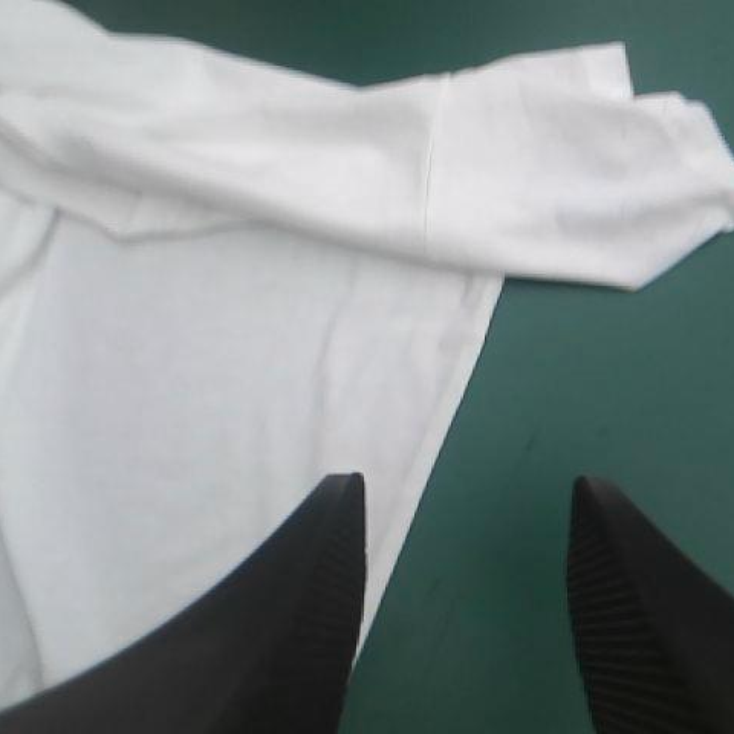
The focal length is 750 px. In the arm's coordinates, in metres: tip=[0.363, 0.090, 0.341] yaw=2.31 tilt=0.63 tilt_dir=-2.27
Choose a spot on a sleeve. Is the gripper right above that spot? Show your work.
Sleeve: at (583, 170)
Spot straight below the gripper: (509, 531)
Offset right in the image ≈ 0.040 m
Offset up in the image ≈ 0.186 m
Image right, in the arm's axes = (cos(yaw), sin(yaw)) = (cos(2.31), sin(2.31)) = (-0.674, 0.739)
Image up, in the arm's axes = (-sin(yaw), cos(yaw)) = (-0.739, -0.674)
Move = offset right × image right + offset up × image up = 0.040 × (-0.674, 0.739) + 0.186 × (-0.739, -0.674) = (-0.164, -0.096) m
Target = tip + move = (0.363, 0.090) + (-0.164, -0.096) = (0.199, -0.006) m
Distance to move = √((-0.164)² + (-0.096)²) = 0.190 m
Lined up (within 0.02 m)? 0.190 ≥ 0.02, so no
